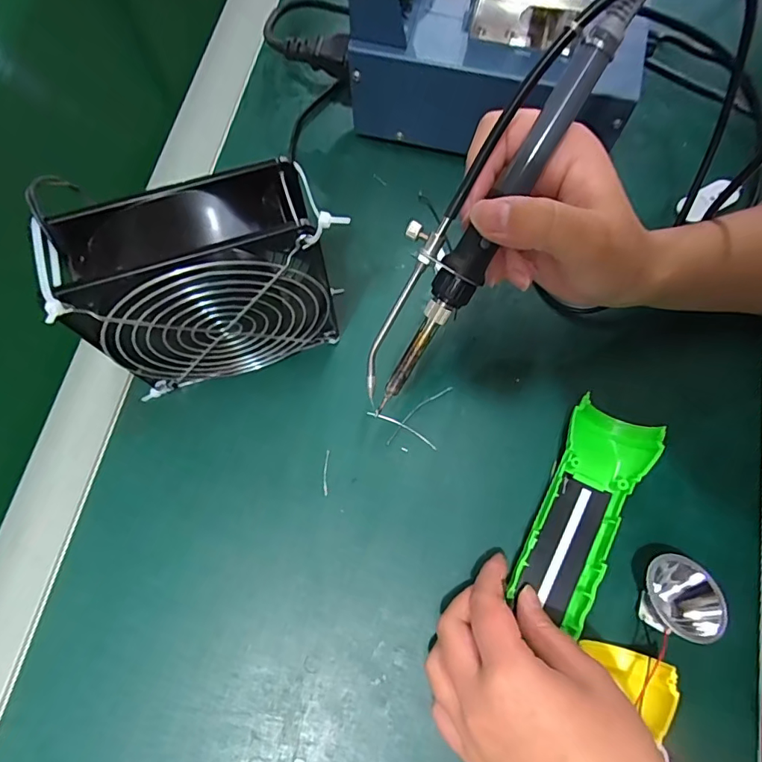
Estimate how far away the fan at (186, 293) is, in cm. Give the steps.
Edges: (29, 223), (350, 223)
Physical span ≈ 17.4 cm
Span in the image = 350 - 29 = 321 px
Focal length ≈ 490 px
Depth = focal length * physical span / span in the image = 490 * 17.4 / 321 = 26.6 cm
